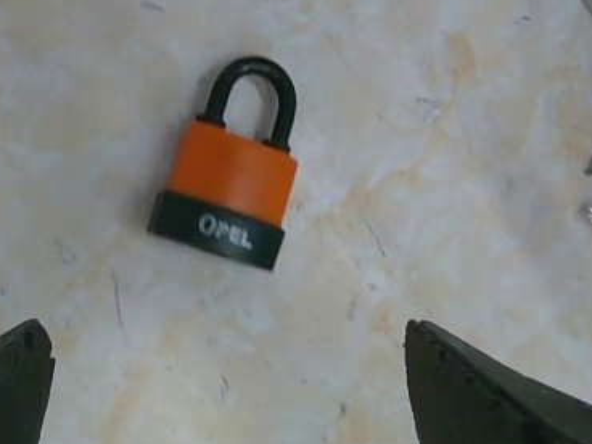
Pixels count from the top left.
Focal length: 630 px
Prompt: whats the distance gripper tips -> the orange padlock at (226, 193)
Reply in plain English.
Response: Around 75 millimeters, I'd say.

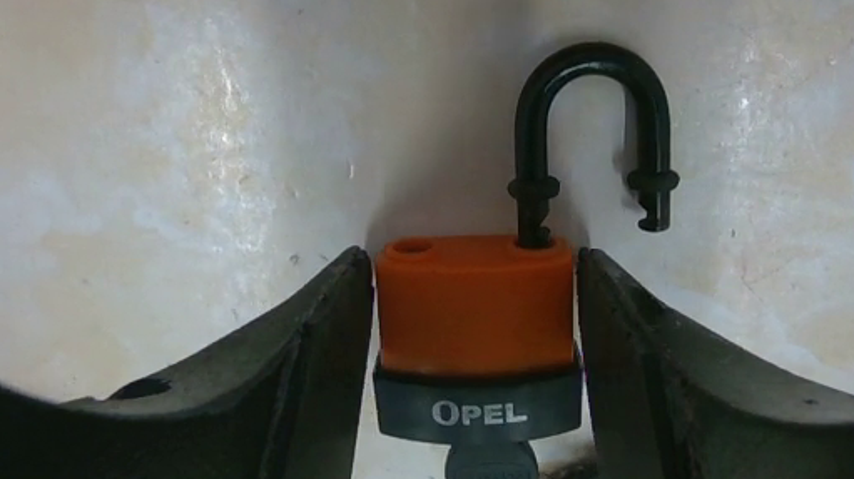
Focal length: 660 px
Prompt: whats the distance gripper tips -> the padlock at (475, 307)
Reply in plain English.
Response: Around 18 millimeters, I'd say.

